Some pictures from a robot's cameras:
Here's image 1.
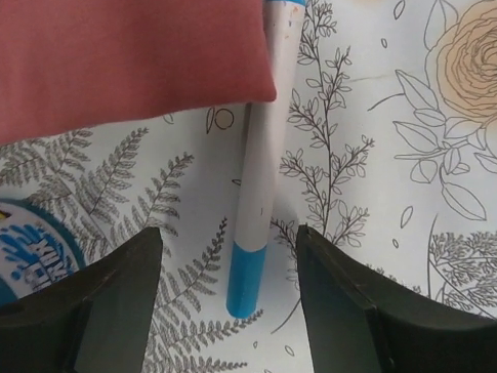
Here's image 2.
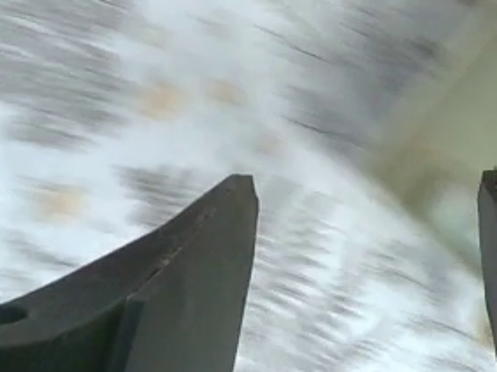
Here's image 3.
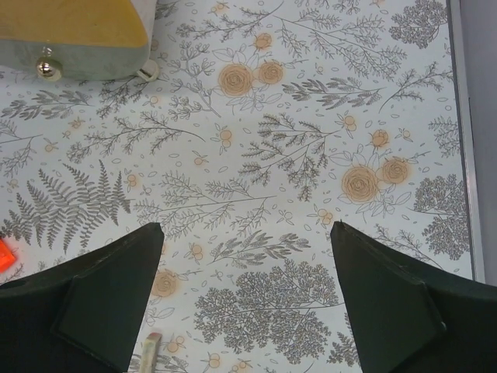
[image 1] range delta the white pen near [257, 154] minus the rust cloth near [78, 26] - 0.9 inches.
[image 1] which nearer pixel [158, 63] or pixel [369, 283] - Pixel [369, 283].
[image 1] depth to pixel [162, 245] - 6.0 inches.
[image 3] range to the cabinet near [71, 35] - 9.6 inches.
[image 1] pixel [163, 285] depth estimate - 6.7 inches.
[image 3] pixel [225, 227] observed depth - 13.1 inches.
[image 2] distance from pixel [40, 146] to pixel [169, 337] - 8.9 inches.
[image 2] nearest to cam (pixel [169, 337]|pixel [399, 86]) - Pixel [169, 337].
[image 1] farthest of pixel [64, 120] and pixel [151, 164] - Pixel [151, 164].
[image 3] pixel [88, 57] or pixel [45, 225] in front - Pixel [88, 57].
